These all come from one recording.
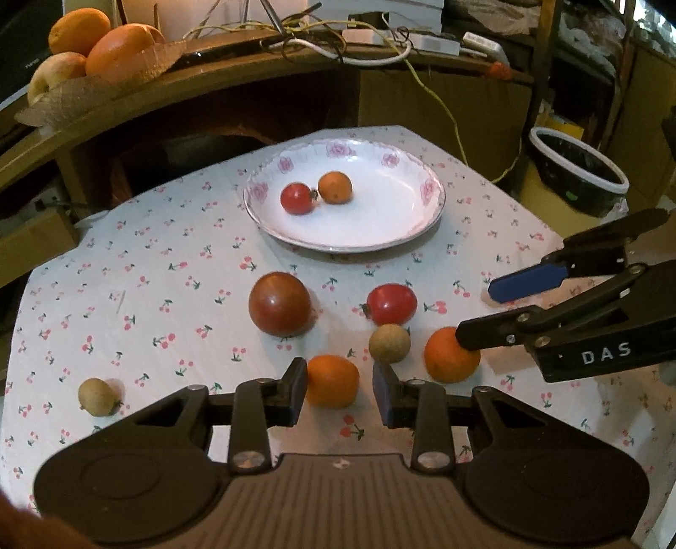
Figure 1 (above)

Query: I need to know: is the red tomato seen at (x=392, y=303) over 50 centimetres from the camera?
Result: No
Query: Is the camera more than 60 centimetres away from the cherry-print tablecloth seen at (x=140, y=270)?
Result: No
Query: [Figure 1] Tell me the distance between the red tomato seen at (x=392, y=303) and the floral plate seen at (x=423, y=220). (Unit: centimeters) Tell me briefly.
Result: 9.6 centimetres
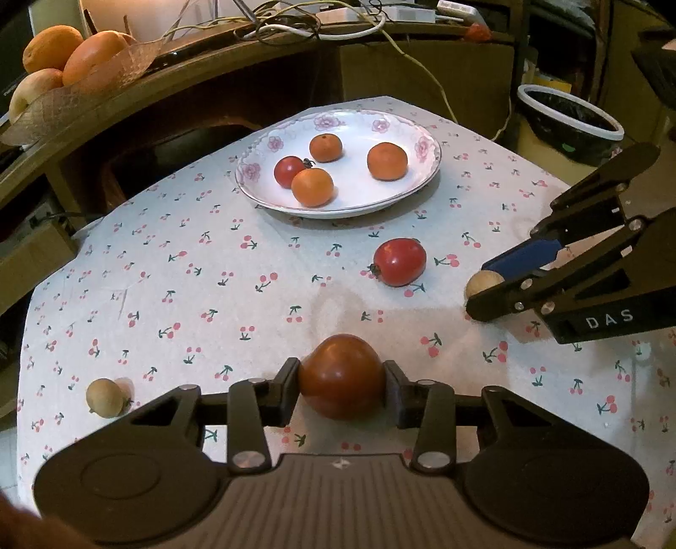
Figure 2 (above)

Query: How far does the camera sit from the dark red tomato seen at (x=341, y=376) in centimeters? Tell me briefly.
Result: The camera is 12.8 centimetres from the dark red tomato seen at (x=341, y=376).
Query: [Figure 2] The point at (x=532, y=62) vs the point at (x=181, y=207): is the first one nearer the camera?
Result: No
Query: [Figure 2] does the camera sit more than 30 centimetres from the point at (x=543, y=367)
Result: No
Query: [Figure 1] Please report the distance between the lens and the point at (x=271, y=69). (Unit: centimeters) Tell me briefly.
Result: Around 29.4 centimetres.
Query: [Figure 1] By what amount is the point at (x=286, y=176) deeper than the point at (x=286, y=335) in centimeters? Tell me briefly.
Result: The point at (x=286, y=176) is 10.8 centimetres farther back.
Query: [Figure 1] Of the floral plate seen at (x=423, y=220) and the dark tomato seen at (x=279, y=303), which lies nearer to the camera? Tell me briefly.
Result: It's the dark tomato.
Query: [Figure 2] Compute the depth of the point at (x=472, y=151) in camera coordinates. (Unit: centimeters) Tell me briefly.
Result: About 29.5 centimetres.
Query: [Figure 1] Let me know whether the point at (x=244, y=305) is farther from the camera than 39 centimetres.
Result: No
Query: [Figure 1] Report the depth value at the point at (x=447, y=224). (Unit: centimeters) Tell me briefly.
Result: 28.2 centimetres from the camera.
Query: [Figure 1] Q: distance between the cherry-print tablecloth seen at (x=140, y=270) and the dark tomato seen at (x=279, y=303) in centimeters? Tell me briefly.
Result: Around 15.9 centimetres, point to point.
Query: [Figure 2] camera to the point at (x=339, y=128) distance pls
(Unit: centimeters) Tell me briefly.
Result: I'd say 30.9 centimetres.
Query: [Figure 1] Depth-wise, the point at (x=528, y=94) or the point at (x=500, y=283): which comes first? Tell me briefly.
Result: The point at (x=500, y=283), by the look of it.
